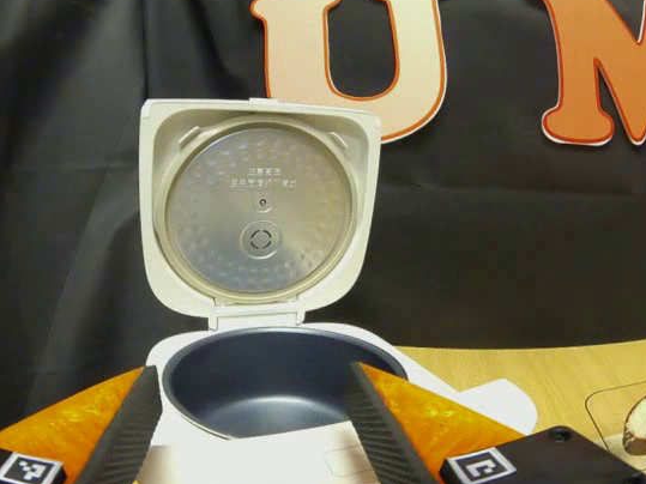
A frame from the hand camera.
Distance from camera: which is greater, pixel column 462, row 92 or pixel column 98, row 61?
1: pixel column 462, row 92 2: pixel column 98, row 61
2
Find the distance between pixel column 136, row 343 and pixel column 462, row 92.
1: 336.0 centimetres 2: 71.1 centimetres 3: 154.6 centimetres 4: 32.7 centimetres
2
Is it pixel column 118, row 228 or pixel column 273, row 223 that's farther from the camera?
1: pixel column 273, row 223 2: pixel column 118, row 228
2
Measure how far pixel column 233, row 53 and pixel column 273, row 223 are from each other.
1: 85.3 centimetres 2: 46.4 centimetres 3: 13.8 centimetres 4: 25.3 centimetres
2
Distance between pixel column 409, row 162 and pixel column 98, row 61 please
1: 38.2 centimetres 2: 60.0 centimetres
2
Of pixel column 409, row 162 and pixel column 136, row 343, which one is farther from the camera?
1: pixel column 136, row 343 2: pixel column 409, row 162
1
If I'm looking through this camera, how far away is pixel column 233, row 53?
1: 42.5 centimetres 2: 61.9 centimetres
2
